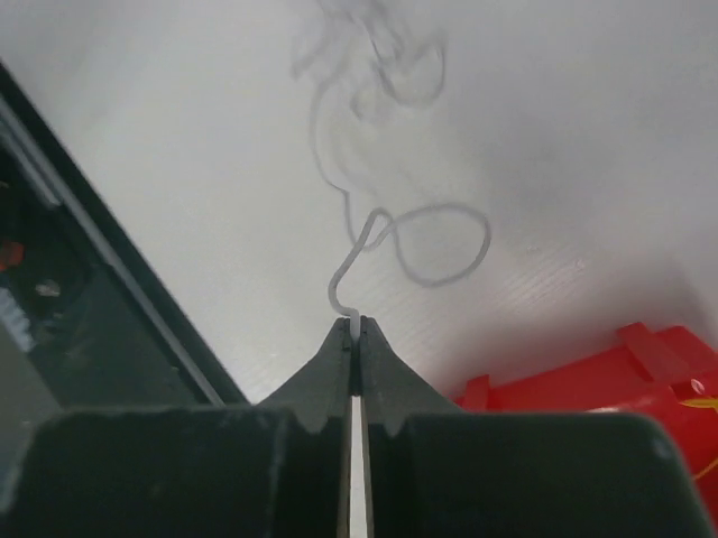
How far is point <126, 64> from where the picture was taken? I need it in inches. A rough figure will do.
The camera is 12 in from point <126, 64>.
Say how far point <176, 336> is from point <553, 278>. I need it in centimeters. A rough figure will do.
My estimate is 28 cm.
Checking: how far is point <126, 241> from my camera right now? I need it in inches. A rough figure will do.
The depth is 13 in.
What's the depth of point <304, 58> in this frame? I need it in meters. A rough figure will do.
About 0.27 m.
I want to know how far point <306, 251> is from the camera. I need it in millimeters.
It's about 296 mm away.
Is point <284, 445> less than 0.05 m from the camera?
yep
